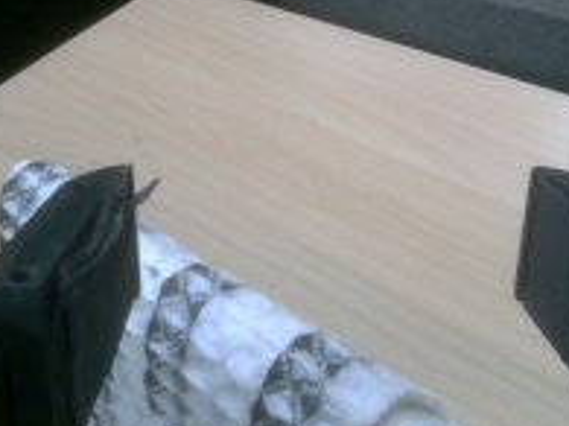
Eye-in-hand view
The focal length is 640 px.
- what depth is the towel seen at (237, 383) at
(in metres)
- approx. 0.14 m
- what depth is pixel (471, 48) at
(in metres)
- approx. 1.58 m
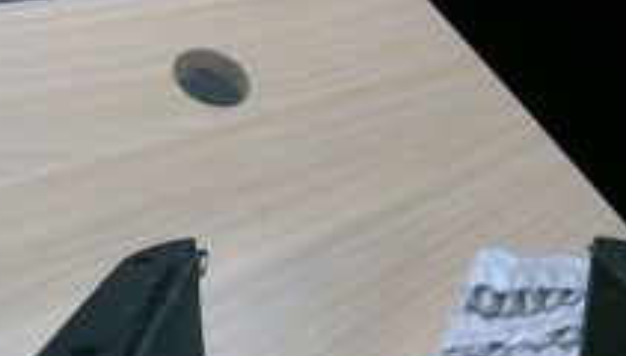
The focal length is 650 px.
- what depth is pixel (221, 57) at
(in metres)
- approx. 0.44 m
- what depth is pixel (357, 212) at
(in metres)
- approx. 0.40 m
